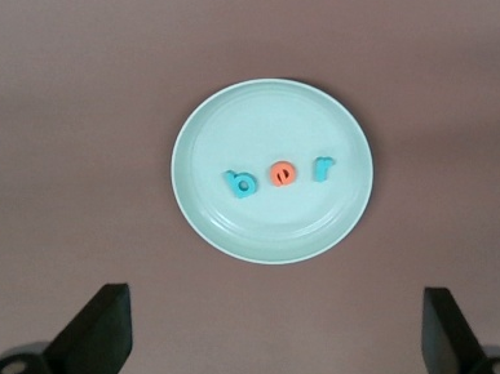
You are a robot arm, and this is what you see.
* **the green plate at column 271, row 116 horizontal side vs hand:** left
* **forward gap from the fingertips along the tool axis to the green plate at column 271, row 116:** 34.0cm
